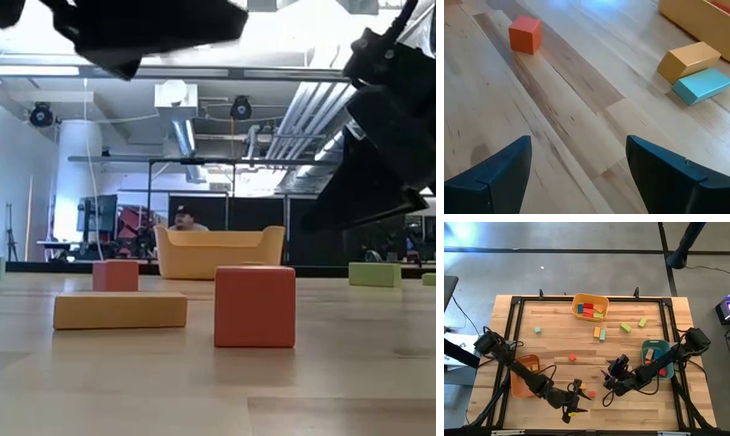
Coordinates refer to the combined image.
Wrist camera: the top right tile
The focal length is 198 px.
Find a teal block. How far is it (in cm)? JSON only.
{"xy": [702, 85], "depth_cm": 21.4}
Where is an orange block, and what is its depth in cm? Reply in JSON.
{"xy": [688, 59], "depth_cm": 21.7}
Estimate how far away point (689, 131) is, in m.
0.194
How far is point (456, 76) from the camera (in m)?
0.209
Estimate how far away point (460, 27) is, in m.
0.264
